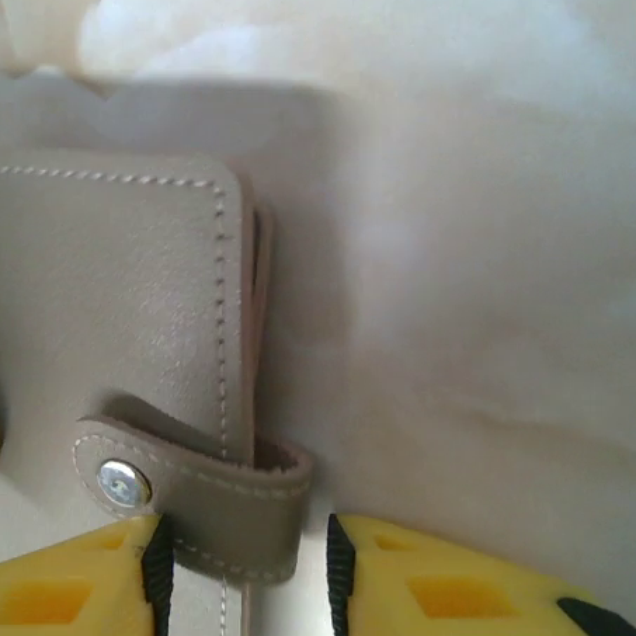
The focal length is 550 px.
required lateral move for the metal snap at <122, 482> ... left
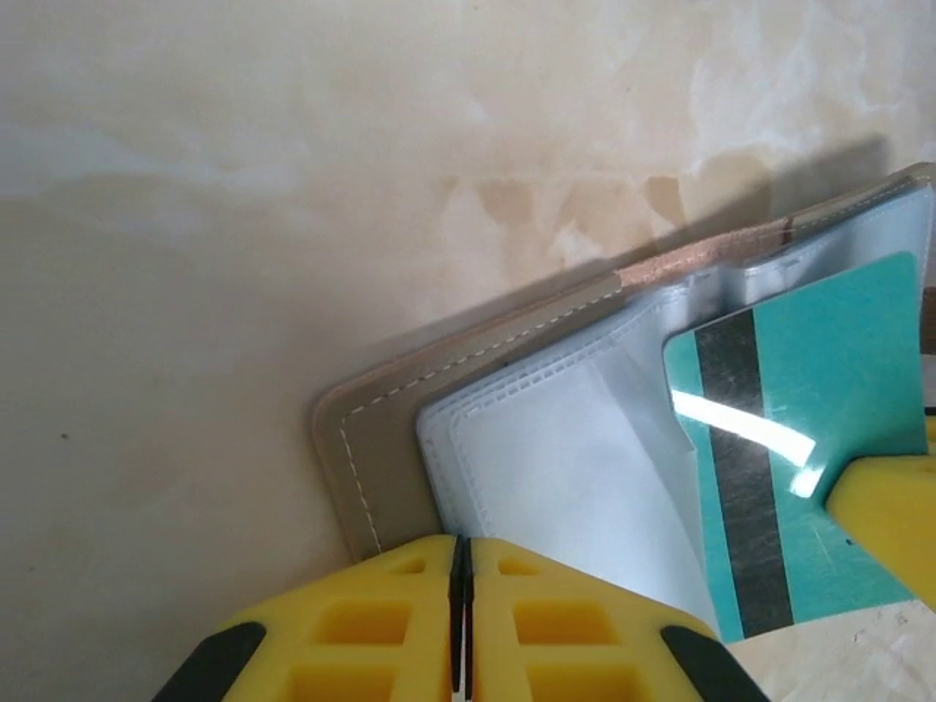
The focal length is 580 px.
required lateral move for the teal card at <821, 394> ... right
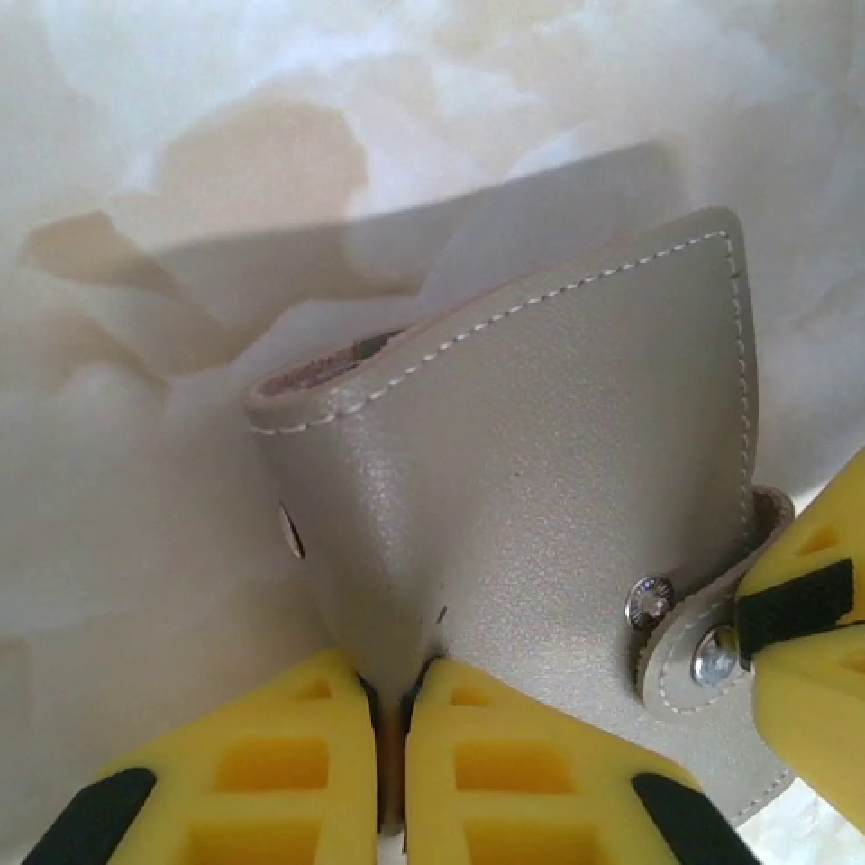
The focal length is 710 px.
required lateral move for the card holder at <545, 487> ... right
